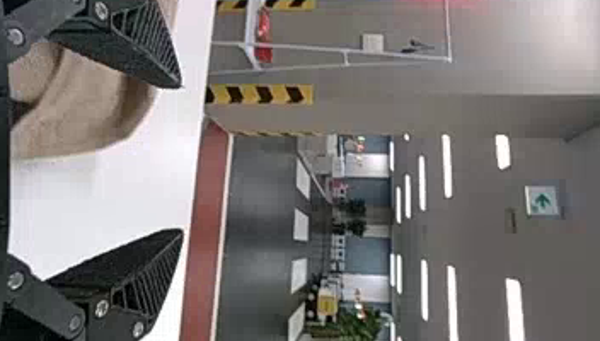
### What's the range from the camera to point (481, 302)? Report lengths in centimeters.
464.2

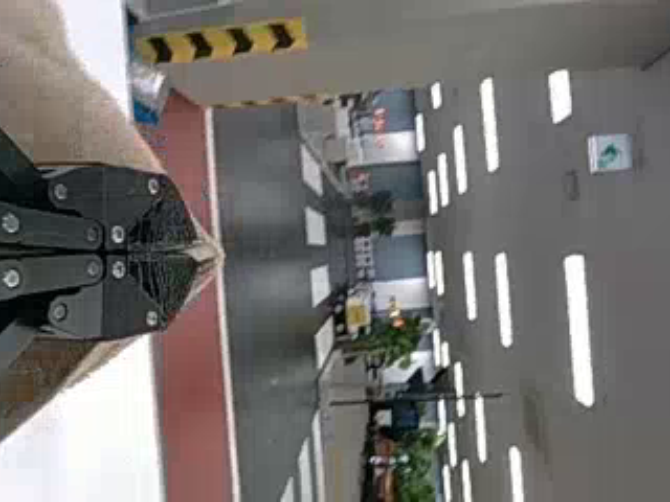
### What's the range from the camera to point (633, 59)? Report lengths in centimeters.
247.3

